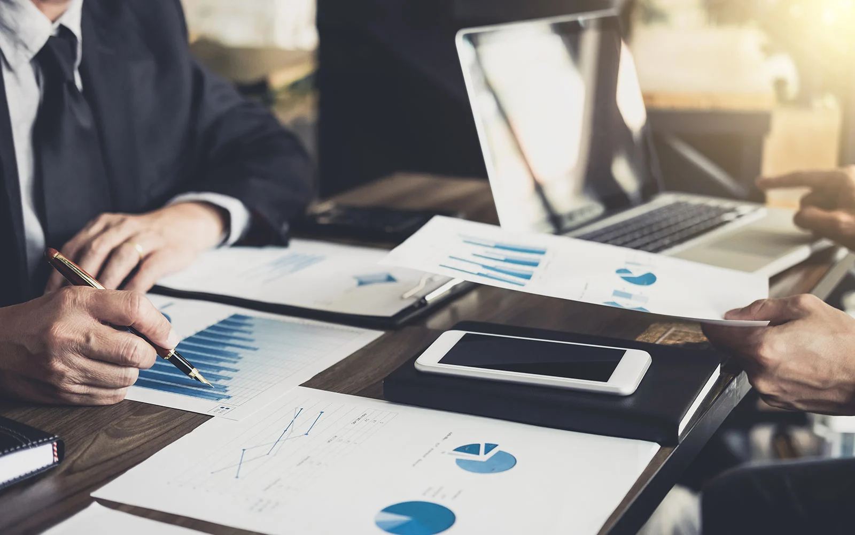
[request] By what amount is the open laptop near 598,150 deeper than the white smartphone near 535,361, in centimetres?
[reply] The gap is 39.6 centimeters.
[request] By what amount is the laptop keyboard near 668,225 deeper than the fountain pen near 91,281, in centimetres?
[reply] The gap is 31.1 centimeters.
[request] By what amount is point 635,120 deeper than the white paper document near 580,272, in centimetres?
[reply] The gap is 36.7 centimeters.
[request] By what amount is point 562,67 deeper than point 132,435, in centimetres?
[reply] The gap is 38.7 centimeters.
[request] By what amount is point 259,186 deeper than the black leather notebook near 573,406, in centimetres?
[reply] The gap is 39.7 centimeters.
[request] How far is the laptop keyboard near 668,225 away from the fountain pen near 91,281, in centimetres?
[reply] Straight line: 53.1 centimeters.
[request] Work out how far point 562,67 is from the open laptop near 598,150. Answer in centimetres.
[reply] ~8.8 centimeters
